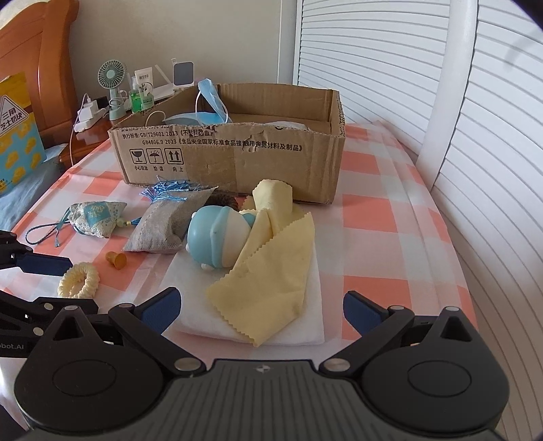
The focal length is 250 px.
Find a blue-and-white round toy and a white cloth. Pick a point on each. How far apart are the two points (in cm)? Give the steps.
Blue-and-white round toy: at (217, 234), depth ≈ 16.3 cm
White cloth: at (199, 317), depth ≈ 14.8 cm
Offset in the image plane ≈ 5.2 cm
Depth offset = 16.3 - 14.8 = 1.5 cm
Total distance = √(offset in the image plane² + depth offset²) = √(5.2² + 1.5²) = 5.4 cm
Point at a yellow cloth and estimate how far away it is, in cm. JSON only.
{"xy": [259, 297], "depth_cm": 16.1}
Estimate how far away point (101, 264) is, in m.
0.193
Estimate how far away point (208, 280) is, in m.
0.172
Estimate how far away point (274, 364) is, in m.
0.061
